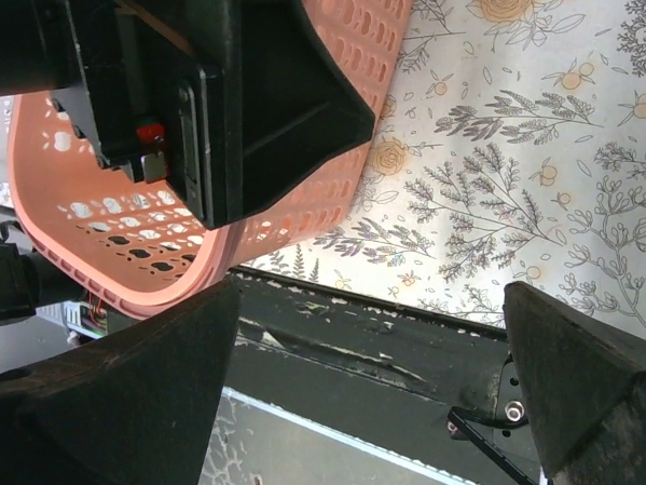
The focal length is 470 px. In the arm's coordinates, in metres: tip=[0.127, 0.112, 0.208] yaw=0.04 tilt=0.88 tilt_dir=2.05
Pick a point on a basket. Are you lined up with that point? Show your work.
Basket: at (110, 227)
Going straight down, the gripper lands at: (509, 234)
Gap right in the image ≈ -0.238 m
Gap up in the image ≈ 0.009 m
Image right, in the arm's axes = (cos(yaw), sin(yaw)) = (cos(0.04), sin(0.04)) = (0.999, 0.040)
Image up, in the arm's axes = (-sin(yaw), cos(yaw)) = (-0.040, 0.999)
Move = gap right × image right + gap up × image up = -0.238 × (0.999, 0.040) + 0.009 × (-0.040, 0.999) = (-0.238, -0.001) m
Goal = tip + move = (0.127, 0.112) + (-0.238, -0.001) = (-0.111, 0.111) m
Length of the move = √((-0.238)² + (-0.001)²) = 0.238 m
Lined up (within 0.02 m)? 0.238 ≥ 0.02, so no
